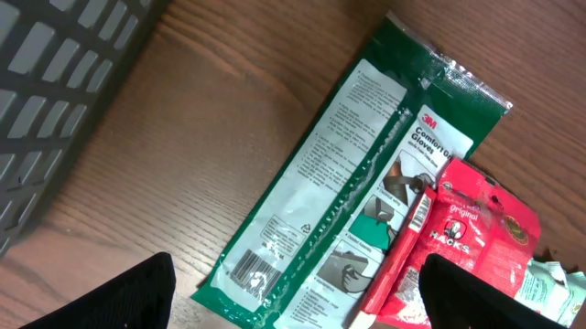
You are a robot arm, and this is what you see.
fingertip distance (the grey slatted plastic basket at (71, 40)) (cm): 17.0
the red snack packet at (481, 229) horizontal offset from tool tip (cm; use signs: + is right): 15.7
forward TCP travel left to the red snack packet at (481, 229) (cm): 12.8
